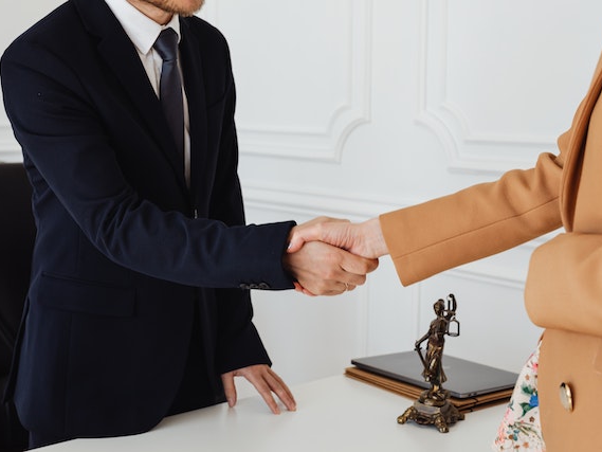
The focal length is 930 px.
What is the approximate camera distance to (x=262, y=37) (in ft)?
10.5

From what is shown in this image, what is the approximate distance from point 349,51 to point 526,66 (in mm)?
676

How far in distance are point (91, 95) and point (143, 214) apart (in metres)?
0.24

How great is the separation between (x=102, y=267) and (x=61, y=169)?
20 centimetres

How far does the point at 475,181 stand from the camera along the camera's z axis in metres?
2.50

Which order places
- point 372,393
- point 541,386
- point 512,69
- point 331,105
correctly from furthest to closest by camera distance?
1. point 331,105
2. point 512,69
3. point 372,393
4. point 541,386

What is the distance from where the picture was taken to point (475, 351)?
8.44 feet

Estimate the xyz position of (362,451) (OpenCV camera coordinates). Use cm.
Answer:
(11, 40, 163)

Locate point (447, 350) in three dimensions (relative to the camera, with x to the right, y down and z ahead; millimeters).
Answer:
(419, 358, 2662)

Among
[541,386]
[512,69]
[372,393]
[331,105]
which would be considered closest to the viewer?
[541,386]

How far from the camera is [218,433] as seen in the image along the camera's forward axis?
1.70 metres

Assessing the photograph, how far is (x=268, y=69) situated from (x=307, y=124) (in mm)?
280

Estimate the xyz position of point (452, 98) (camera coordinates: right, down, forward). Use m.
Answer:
(0.42, -0.35, 2.55)

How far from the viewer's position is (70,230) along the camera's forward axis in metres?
1.77

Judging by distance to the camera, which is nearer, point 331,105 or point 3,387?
point 3,387

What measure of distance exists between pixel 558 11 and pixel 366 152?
2.54 ft

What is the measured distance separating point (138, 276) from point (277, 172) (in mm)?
1469

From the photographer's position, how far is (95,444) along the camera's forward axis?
165 centimetres

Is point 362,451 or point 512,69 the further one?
point 512,69

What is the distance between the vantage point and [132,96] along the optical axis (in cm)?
176

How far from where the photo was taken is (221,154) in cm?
203

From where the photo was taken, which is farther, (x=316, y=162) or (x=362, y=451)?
(x=316, y=162)

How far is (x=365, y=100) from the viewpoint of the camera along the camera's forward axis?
282cm
